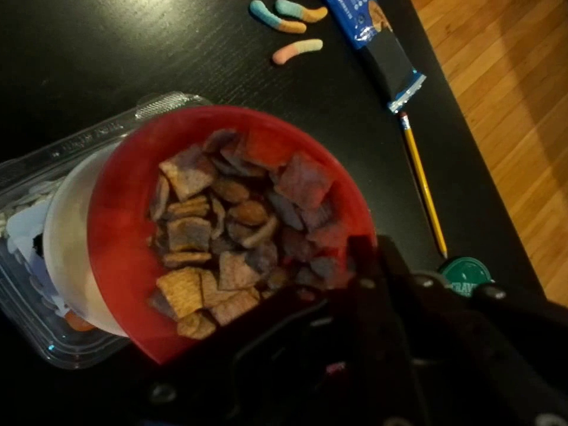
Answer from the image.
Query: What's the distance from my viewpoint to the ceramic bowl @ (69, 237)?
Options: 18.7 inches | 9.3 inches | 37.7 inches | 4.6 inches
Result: 9.3 inches
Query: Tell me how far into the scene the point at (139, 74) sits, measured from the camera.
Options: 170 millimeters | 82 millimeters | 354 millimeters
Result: 354 millimeters
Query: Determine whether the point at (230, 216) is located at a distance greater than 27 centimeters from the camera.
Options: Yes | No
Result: No
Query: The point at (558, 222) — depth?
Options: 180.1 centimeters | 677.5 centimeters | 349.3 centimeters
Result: 180.1 centimeters
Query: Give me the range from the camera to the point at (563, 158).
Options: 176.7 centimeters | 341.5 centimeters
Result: 176.7 centimeters
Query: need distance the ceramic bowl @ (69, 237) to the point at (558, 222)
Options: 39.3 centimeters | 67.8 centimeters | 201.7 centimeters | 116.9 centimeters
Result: 201.7 centimeters
